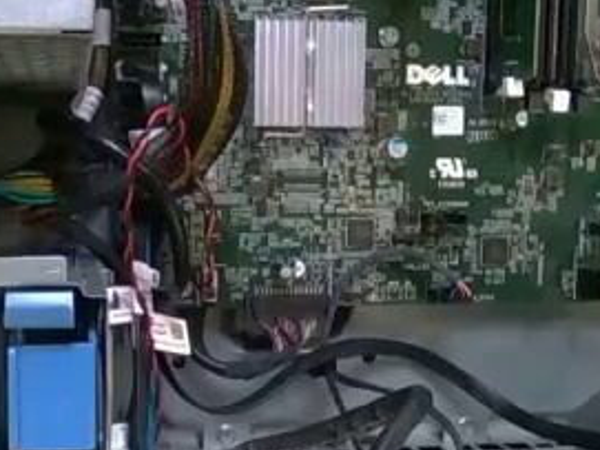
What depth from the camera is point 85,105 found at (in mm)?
313

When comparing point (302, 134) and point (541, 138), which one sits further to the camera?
point (541, 138)

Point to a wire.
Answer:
[397, 440]

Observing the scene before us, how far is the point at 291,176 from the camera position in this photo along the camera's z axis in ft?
1.159

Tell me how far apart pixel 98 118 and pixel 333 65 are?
0.093 metres

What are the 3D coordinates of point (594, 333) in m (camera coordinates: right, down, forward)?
(0.127, 0.048, 0.405)

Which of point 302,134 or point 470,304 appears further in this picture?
point 470,304

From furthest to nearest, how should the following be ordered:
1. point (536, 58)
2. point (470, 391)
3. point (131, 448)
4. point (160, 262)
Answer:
point (470, 391) → point (536, 58) → point (160, 262) → point (131, 448)

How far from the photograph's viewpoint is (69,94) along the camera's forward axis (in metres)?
0.318

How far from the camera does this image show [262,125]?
344mm

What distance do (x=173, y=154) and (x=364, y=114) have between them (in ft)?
0.333

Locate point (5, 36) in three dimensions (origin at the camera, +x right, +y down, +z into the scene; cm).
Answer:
(-6.6, -4.3, 19.4)

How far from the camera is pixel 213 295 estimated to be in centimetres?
34.3

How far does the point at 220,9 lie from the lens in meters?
0.274

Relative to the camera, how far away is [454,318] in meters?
0.387

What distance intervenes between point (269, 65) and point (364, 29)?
0.130ft

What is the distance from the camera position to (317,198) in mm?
357
